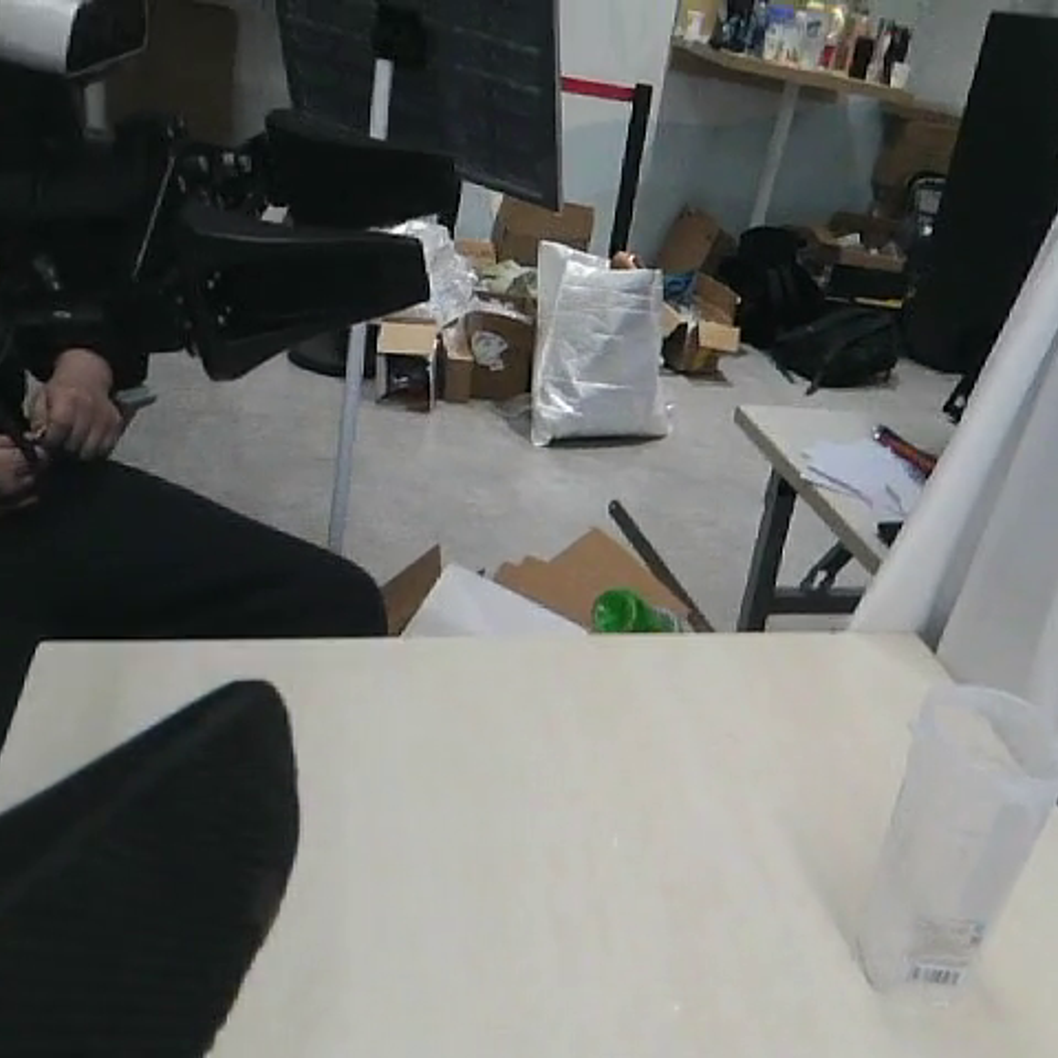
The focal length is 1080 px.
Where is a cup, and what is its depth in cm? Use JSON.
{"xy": [988, 772], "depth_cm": 55.9}
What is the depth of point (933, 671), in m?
0.961
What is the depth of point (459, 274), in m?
3.462
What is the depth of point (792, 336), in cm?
448.1
